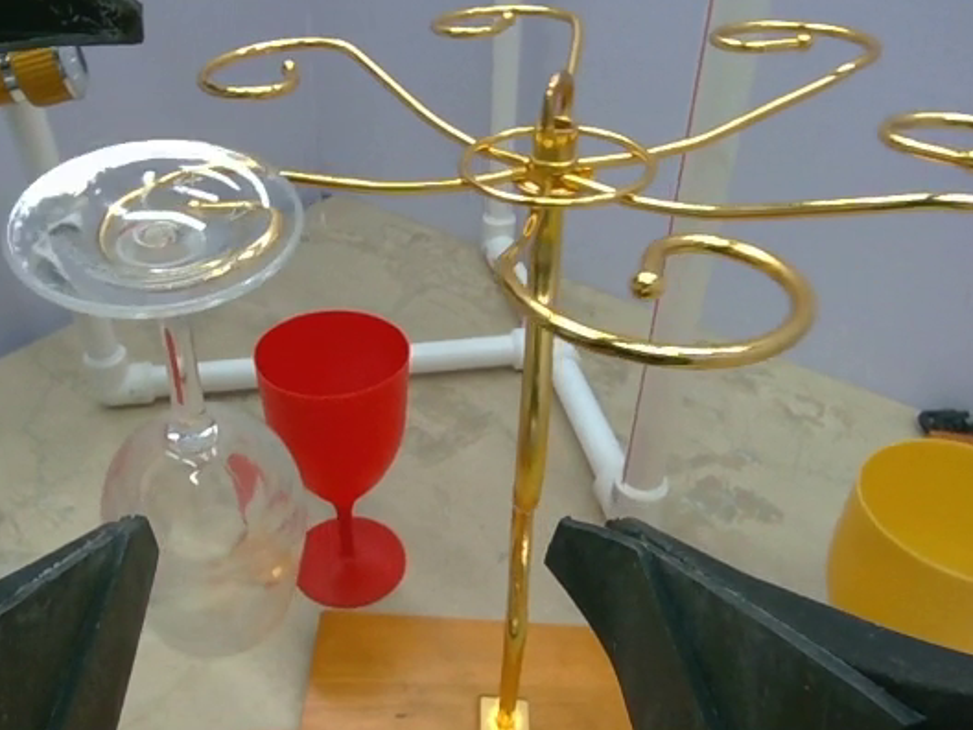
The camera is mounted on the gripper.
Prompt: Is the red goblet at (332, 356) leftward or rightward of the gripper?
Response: Left

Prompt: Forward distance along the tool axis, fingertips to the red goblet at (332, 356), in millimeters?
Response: 243 millimeters

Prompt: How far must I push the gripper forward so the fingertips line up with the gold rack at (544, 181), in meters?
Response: 0.119 meters

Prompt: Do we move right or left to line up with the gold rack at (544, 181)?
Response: Right

